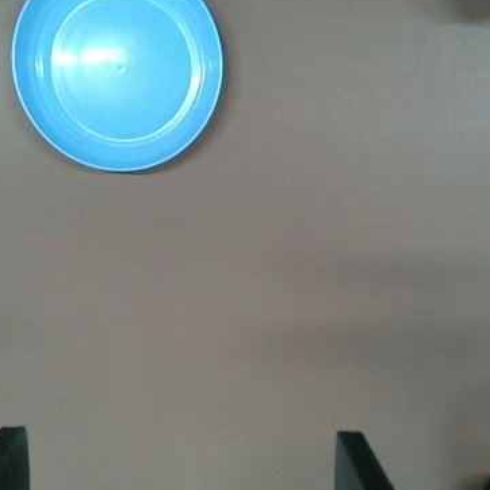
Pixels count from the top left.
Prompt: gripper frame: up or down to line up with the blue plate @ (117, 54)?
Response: The gripper should go up.

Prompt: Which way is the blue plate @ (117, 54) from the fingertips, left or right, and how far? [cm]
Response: Looks like 8.7cm to the left.

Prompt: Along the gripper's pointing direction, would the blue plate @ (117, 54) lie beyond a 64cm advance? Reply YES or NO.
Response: NO.

